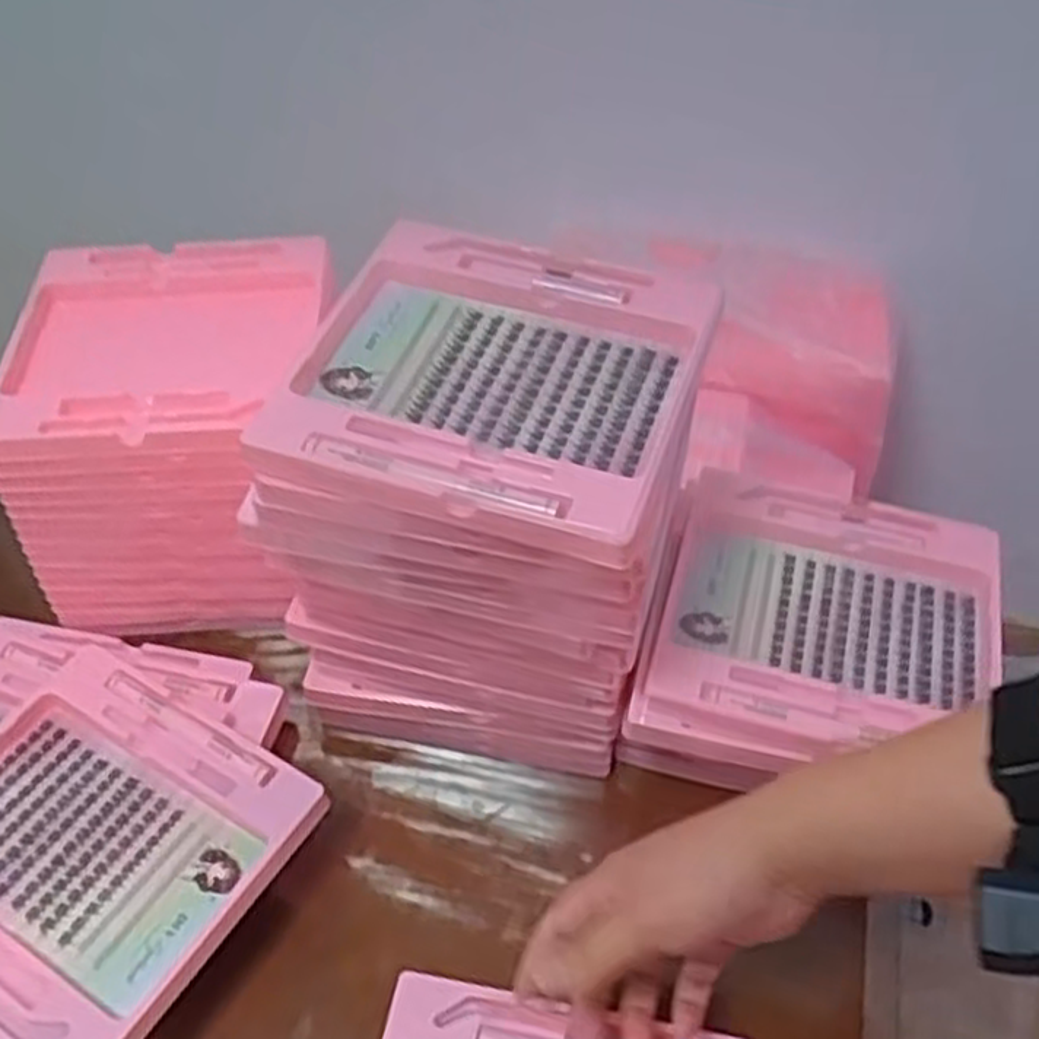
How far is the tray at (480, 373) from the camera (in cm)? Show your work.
Opposite edges: (304, 354), (686, 433)
Physical size ≈ 19.7 cm
Apparent size = √((686 − 304)² + (433 − 354)²) = 390 px
Focal length ≈ 1050 px
Distance = focal length × physical size ÷ apparent size = 1050 × 19.7 ÷ 390 = 53.0 cm
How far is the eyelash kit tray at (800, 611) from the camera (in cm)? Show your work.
Opposite edges: (664, 604), (1001, 681)
Physical size ≈ 20.6 cm
Apparent size = √((1001 − 664)² + (681 − 604)²) = 346 px
Distance = focal length × physical size ÷ apparent size = 1050 × 20.6 ÷ 346 = 62.5 cm
